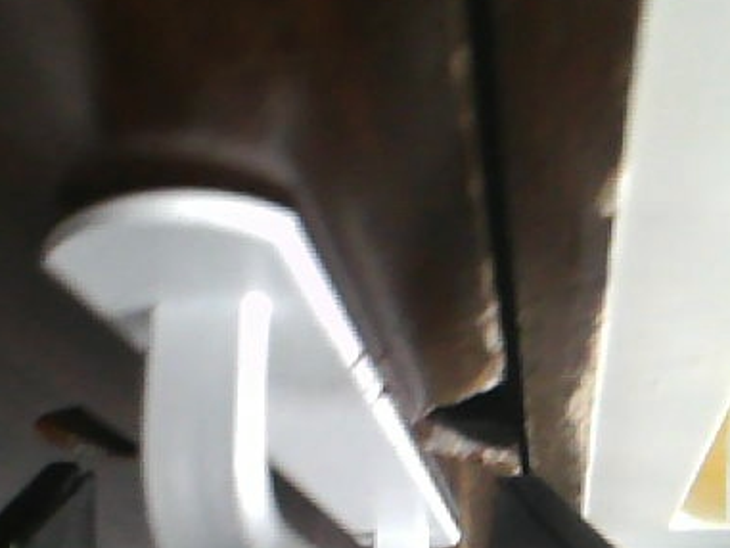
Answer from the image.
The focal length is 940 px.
[request] Camera-to-point at column 204, row 328 range in cm?
[reply] 10.1 cm
[request] Okay, how far behind the point at column 144, row 68 does the point at column 614, row 205 sit in cm?
[reply] 3.4 cm
[request] hey which is further back, the point at column 62, row 232 or the point at column 129, row 45
[reply] The point at column 62, row 232
[request] Estimate the camera's range to the point at column 409, row 159. Measure in cm.
[reply] 9.5 cm
[request] How far from the point at column 409, row 159 is the point at column 144, row 68 in cm?
[reply] 2.9 cm
